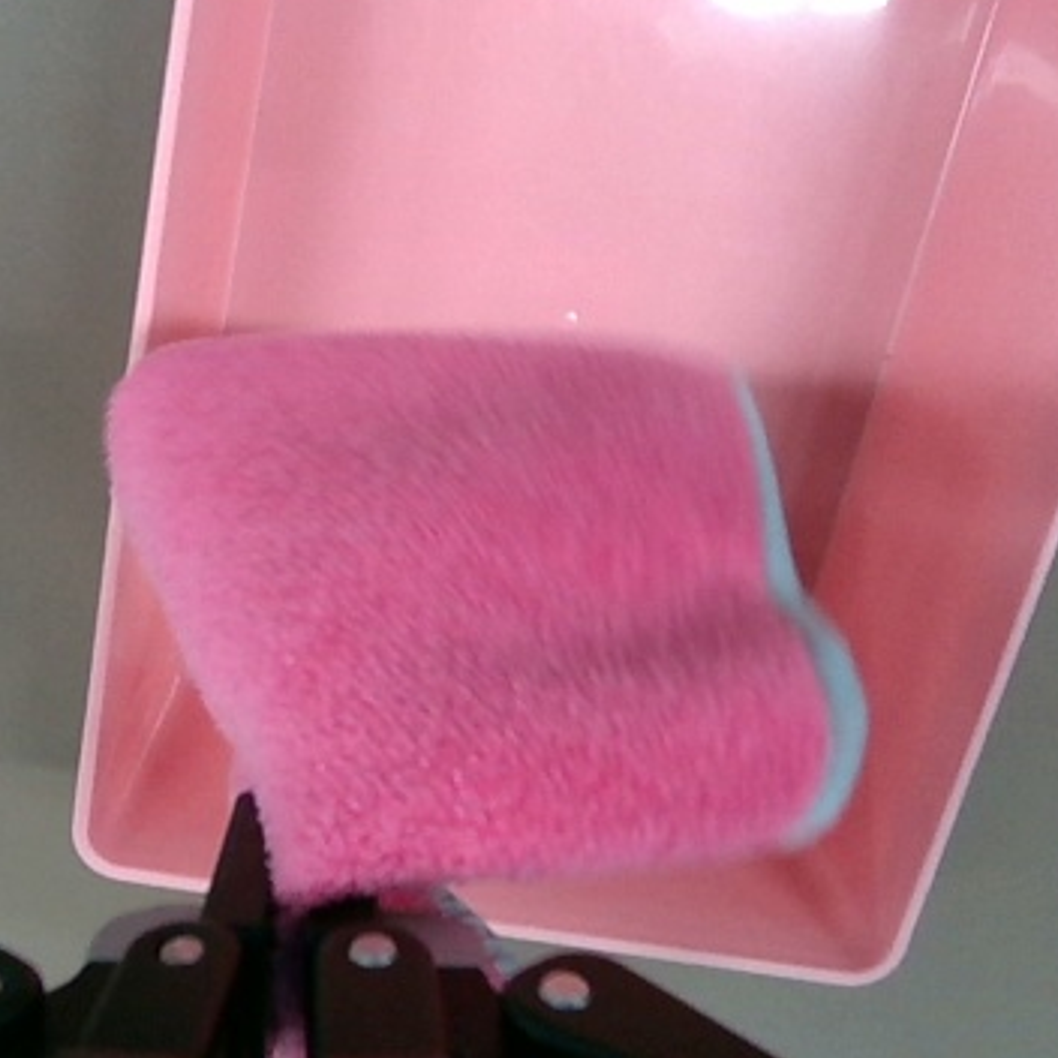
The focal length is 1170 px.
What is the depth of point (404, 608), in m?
0.14
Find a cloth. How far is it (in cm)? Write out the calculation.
Location: (503, 617)
Endpoints: (171, 631), (793, 565)
Apparent size = sqrt((793 - 171)^2 + (631 - 565)^2) = 625 px
Real size ≈ 8.2 cm
Depth = focal length * real size / apparent size = 1170 * 8.2 / 625 = 15.4 cm
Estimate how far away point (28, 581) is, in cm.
40.4
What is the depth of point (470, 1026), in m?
0.11
